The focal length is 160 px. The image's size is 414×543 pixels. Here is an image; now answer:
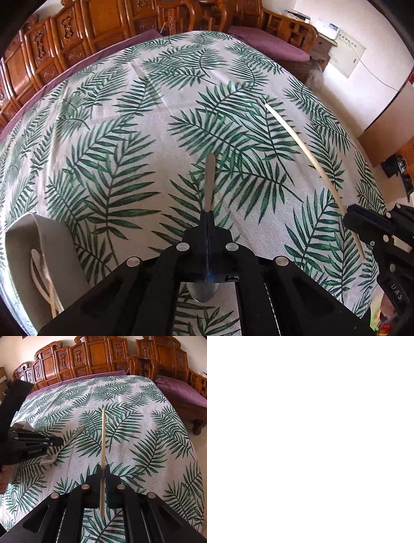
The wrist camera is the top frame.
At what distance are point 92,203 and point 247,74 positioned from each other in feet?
1.040

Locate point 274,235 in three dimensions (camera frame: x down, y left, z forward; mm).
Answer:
(59, -67, 140)

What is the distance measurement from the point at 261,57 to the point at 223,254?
16.74 inches

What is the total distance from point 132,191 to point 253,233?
0.417 feet

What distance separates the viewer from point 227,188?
6.20 inches

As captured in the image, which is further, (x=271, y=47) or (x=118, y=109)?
(x=271, y=47)

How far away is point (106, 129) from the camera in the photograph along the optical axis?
0.179 metres

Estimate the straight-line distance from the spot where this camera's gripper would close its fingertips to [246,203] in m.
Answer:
0.046

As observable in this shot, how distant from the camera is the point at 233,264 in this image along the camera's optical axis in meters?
0.071

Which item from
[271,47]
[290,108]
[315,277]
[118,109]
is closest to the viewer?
[315,277]

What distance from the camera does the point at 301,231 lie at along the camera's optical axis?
14.2 centimetres

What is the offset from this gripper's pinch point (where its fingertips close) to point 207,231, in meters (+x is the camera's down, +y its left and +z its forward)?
(0.000, -0.001, -0.035)

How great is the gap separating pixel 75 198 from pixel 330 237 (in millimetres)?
310

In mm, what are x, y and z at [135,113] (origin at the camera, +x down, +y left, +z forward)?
(-87, 98, 192)

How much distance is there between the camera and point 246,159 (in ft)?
0.565

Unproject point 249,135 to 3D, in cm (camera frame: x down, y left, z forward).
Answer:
(-5.0, -5.3, 18.7)

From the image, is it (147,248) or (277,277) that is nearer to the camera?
(277,277)

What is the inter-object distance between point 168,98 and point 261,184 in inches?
6.70

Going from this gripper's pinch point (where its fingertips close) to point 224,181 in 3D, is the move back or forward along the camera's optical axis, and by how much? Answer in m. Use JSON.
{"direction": "forward", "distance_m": 0.030}

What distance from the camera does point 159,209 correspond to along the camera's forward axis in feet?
0.475

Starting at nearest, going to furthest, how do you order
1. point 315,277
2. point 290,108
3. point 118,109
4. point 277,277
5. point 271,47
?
point 277,277
point 315,277
point 118,109
point 290,108
point 271,47

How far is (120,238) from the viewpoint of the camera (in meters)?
0.130

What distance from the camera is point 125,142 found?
0.173 m

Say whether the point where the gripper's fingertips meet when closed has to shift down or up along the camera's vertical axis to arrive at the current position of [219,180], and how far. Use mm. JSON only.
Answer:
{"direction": "up", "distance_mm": 30}

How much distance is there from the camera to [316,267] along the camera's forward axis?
0.125 m

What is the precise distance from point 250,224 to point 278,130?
13.2cm

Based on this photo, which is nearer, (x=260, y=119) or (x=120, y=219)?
(x=120, y=219)
